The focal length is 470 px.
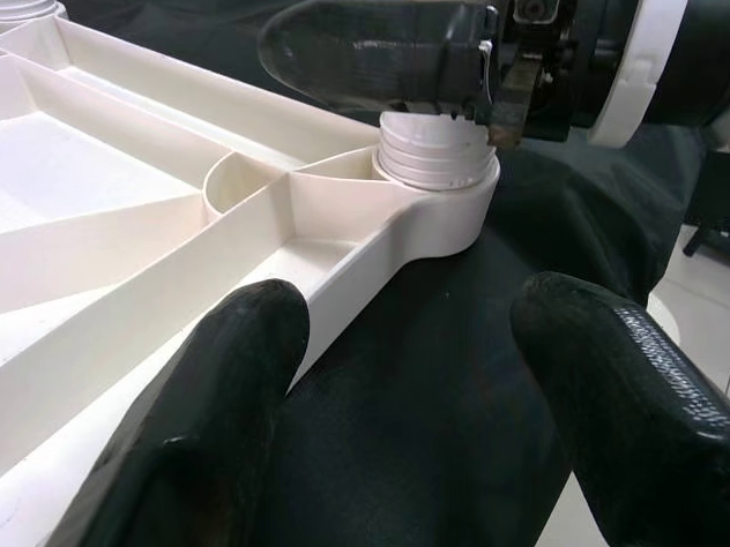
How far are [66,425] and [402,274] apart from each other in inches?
4.82

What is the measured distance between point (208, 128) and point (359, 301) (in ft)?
0.49

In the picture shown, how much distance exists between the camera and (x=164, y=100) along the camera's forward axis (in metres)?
0.26

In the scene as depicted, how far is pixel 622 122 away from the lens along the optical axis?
124 mm

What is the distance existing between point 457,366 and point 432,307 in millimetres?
27

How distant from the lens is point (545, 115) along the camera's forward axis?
132mm

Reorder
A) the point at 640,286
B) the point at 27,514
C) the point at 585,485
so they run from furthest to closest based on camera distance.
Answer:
the point at 640,286
the point at 27,514
the point at 585,485

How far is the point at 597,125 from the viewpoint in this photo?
12.8 centimetres

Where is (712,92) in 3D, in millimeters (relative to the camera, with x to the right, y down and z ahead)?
(91, -47, 119)

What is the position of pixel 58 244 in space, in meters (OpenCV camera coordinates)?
(-0.103, -0.010, 0.156)

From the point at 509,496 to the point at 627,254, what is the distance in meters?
0.13

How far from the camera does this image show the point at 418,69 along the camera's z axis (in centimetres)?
11.5

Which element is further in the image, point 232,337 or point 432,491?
point 432,491

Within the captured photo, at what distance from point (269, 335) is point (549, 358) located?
1.96 inches

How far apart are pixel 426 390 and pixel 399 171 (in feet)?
0.25

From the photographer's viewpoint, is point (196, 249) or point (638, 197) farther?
point (638, 197)

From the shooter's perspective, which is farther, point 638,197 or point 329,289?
point 638,197

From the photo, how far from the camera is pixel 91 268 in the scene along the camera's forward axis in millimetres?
159

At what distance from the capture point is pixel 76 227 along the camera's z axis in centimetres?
15.8

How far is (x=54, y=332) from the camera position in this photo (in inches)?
4.66

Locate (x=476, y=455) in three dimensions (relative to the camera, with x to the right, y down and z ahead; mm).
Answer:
(34, 55, 139)

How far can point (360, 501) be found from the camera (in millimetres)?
126

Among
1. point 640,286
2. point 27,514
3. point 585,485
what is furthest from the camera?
point 640,286
